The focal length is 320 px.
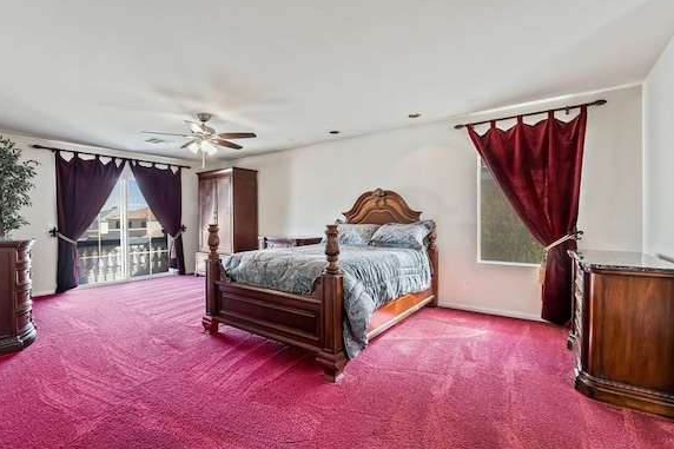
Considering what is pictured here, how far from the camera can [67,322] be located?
148 inches

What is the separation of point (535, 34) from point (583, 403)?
100 inches

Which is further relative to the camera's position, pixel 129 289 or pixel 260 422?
pixel 129 289

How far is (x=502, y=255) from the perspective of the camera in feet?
13.3

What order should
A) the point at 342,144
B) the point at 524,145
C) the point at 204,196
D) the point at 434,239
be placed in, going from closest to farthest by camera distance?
the point at 524,145
the point at 434,239
the point at 342,144
the point at 204,196

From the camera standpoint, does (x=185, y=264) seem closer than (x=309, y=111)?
No

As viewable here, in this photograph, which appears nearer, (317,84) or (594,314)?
(594,314)

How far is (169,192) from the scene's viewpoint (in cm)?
649

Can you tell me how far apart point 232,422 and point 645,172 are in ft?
13.8

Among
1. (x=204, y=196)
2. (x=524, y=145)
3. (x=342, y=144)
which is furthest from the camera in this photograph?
(x=204, y=196)

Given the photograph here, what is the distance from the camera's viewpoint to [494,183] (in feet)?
13.3

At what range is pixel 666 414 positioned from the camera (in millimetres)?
2017

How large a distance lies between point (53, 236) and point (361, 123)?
5219mm

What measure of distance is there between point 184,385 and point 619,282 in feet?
10.2

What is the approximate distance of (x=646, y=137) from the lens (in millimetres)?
3101

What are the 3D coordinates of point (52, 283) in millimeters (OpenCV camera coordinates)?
(-4618, 952, 5150)

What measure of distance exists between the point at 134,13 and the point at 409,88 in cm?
236

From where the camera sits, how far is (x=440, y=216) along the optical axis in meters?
4.41

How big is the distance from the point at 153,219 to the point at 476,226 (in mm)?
6009

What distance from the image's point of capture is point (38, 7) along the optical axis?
187cm

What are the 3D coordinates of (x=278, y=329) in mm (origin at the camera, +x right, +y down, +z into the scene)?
(-523, 934, 2864)

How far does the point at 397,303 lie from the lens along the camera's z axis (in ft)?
11.3

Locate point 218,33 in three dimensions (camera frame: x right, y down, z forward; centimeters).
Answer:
(-82, -132, 218)
